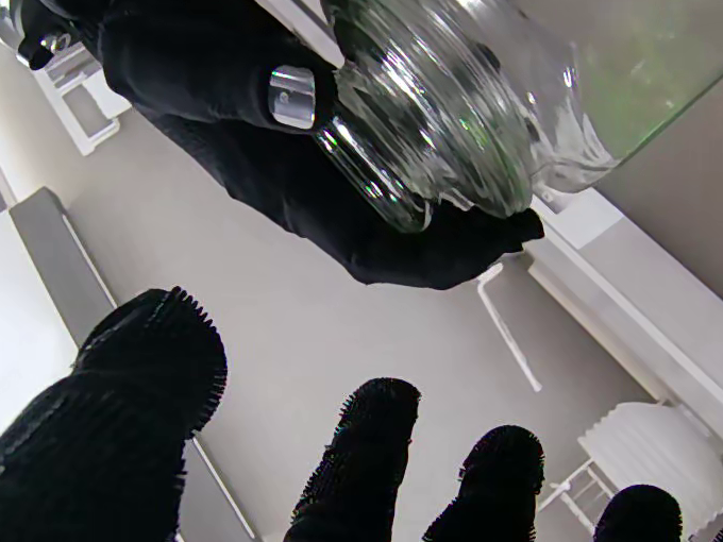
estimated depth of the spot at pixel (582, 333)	49.3 cm
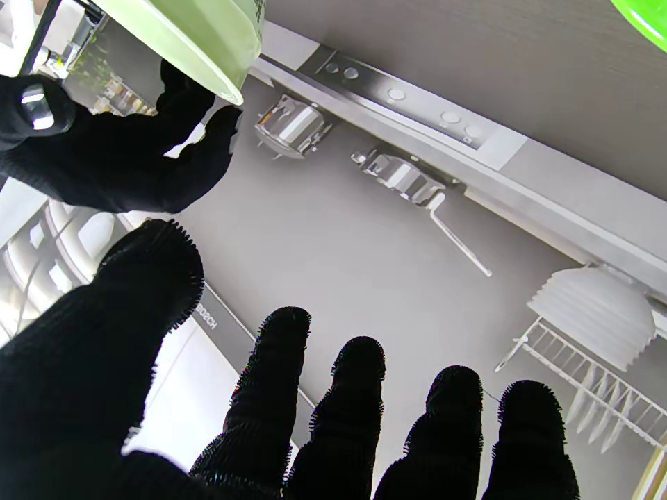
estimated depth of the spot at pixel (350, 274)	52.4 cm
